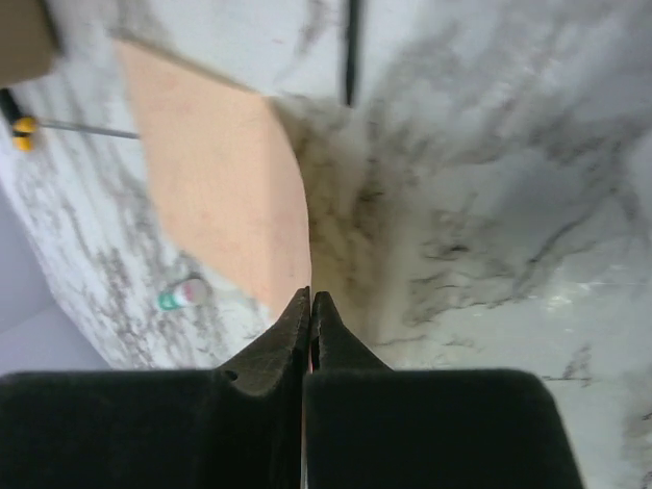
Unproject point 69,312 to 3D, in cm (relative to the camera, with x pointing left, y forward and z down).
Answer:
(54.6, 86.6, 14.5)

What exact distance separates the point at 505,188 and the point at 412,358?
10.1cm

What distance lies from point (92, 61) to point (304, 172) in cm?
17.9

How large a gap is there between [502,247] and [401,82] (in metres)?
0.064

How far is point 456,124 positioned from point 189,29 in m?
0.133

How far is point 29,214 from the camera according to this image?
2.045 ft

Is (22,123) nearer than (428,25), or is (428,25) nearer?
(428,25)

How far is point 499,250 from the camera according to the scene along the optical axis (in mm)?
138

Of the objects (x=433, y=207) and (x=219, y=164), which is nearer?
(x=433, y=207)

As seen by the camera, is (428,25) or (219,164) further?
(219,164)

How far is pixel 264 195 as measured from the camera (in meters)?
0.207

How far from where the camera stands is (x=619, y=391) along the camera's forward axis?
0.439 feet

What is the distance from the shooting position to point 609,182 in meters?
0.107

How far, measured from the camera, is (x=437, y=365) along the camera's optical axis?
0.187 metres

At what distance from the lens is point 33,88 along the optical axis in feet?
1.147

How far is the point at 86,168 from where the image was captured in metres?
0.359

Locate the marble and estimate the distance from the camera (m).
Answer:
[496, 204], 0.130 m

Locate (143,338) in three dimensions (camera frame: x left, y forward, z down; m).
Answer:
(0.241, 0.538, 0.124)
